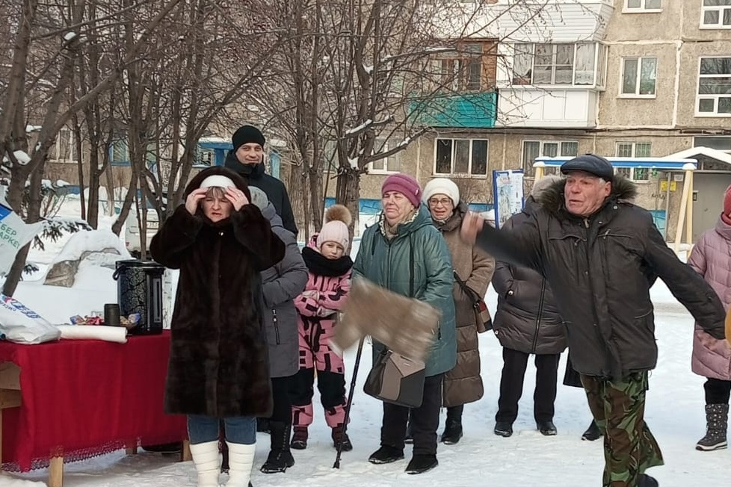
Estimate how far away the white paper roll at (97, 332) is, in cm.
530.5
